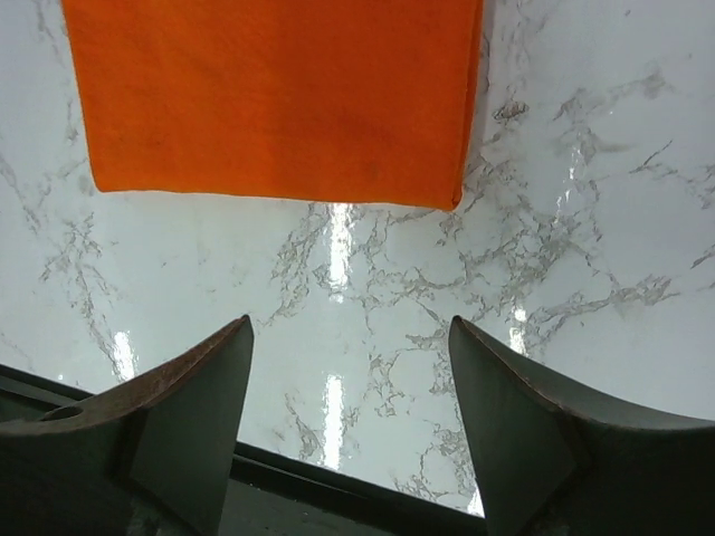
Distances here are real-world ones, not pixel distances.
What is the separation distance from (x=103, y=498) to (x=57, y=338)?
328 millimetres

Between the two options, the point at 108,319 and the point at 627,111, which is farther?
the point at 108,319

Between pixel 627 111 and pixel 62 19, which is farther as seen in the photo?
pixel 62 19

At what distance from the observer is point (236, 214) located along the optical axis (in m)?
0.239

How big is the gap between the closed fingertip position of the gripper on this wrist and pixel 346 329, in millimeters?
94

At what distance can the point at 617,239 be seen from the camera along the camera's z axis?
0.601 ft

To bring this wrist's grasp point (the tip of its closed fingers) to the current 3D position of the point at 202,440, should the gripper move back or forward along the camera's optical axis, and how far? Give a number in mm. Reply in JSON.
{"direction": "back", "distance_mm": 48}

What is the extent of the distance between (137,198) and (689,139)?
0.890 feet

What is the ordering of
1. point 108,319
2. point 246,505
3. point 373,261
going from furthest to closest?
1. point 246,505
2. point 108,319
3. point 373,261

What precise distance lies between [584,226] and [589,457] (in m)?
0.147

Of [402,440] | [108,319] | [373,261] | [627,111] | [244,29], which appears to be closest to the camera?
[627,111]

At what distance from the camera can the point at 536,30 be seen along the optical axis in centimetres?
16.6

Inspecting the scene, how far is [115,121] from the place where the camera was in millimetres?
223

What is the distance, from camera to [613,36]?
16.0 centimetres

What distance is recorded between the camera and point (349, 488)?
29.0 centimetres

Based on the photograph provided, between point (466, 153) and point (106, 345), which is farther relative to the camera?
point (106, 345)

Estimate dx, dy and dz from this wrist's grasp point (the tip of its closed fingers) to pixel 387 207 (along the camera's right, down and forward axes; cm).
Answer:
(1.7, -5.1, 6.1)

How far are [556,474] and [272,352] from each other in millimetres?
213

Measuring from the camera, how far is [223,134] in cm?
20.3

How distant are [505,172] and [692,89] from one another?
0.070 meters

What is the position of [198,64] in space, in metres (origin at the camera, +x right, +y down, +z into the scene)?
(-0.073, -0.095, 0.200)

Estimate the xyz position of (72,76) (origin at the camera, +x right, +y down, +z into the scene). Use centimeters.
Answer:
(-15.8, -10.7, 24.1)

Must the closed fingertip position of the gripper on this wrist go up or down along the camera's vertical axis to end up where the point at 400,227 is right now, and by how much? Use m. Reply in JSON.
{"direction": "up", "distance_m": 0.041}

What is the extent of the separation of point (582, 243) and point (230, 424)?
0.159 metres

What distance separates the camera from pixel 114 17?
0.684 ft

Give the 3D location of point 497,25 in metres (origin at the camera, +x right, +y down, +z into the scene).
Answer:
(0.056, -0.096, 0.170)

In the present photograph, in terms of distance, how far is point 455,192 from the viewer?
0.601ft
